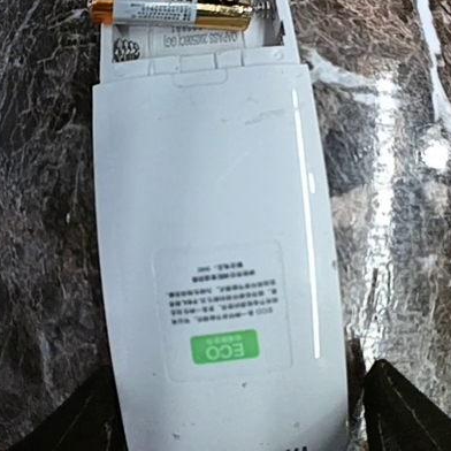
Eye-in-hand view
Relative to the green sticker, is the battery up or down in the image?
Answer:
up
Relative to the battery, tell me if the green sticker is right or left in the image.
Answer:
right
